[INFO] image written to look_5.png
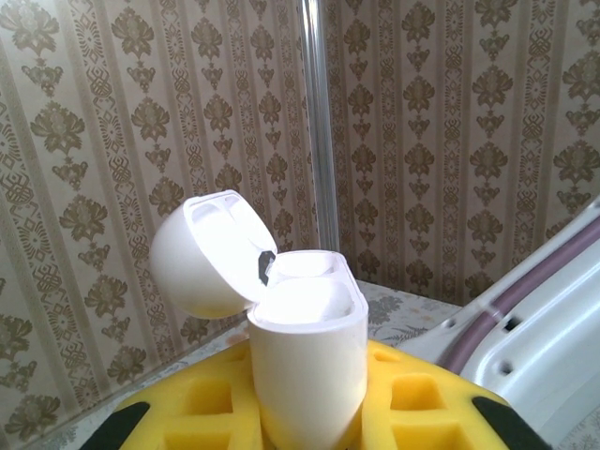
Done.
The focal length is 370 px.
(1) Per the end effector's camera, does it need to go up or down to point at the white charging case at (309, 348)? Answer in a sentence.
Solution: As shown by the wrist cam, the gripper reaches the white charging case at (309, 348) in aim by moving up.
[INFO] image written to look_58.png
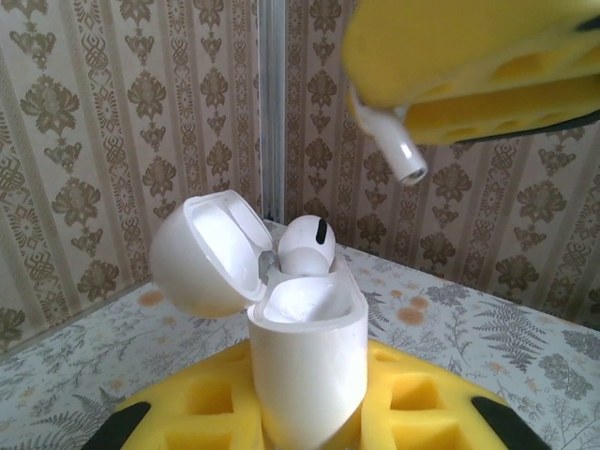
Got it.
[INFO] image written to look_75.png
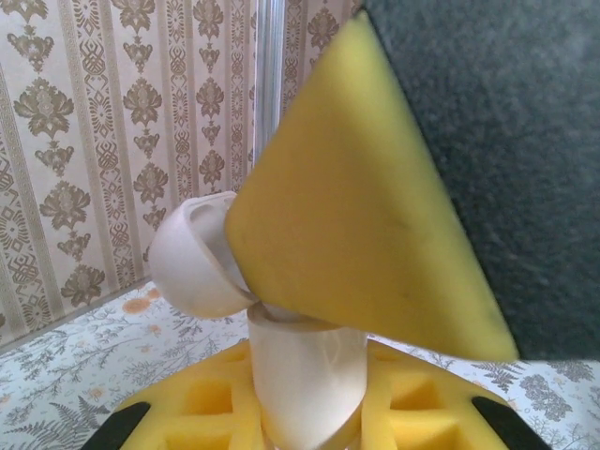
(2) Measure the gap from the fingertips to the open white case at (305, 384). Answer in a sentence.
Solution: The open white case at (305, 384) sits 3.5 centimetres from the gripper's fingertips.
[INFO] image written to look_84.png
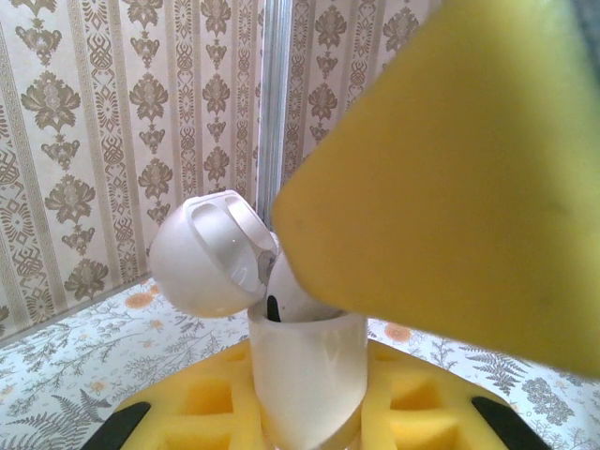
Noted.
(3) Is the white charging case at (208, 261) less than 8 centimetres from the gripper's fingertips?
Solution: Yes
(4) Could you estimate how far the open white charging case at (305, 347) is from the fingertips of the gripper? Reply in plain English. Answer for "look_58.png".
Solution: Straight-line range from the fingertips to the open white charging case at (305, 347): 4.0 centimetres.
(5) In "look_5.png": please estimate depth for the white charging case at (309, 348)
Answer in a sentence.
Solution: The estimated depth of the white charging case at (309, 348) from the camera is 5.8 centimetres.
